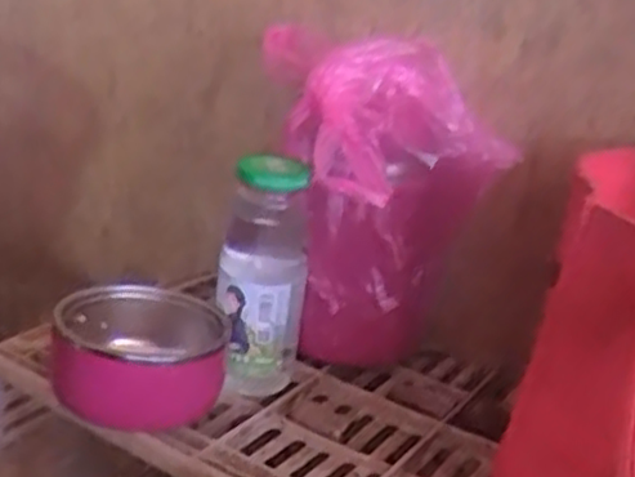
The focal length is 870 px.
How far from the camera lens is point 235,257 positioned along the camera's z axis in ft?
1.949

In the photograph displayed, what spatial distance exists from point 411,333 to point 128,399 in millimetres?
256

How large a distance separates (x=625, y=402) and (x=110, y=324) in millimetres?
378

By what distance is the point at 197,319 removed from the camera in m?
0.606

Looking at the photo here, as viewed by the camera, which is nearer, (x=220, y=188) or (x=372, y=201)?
(x=372, y=201)

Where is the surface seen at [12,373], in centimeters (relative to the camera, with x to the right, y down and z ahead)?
(-20.8, 9.2, 58.8)

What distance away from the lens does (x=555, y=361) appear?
434 millimetres

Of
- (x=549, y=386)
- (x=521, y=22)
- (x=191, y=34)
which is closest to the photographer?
(x=549, y=386)

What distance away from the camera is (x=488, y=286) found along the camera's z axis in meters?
0.702

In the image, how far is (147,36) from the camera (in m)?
0.861

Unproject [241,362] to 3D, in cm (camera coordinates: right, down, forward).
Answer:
(-5.4, 8.8, 61.1)

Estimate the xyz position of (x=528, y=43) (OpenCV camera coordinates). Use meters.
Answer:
(0.165, -0.152, 0.679)

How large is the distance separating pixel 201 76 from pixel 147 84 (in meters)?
0.062

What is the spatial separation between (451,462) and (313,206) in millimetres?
201

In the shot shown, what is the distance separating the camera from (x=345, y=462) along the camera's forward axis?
571 millimetres

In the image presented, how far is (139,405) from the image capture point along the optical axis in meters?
0.539

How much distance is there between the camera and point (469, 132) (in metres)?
0.623

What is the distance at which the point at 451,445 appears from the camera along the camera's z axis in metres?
0.587

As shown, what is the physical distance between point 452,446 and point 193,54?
1.519ft

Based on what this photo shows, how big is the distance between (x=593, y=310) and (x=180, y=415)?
0.895 feet

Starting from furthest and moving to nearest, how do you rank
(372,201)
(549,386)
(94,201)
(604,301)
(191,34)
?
(94,201) → (191,34) → (372,201) → (549,386) → (604,301)

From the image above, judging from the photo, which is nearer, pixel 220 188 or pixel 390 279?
pixel 390 279

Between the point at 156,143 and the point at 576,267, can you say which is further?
the point at 156,143
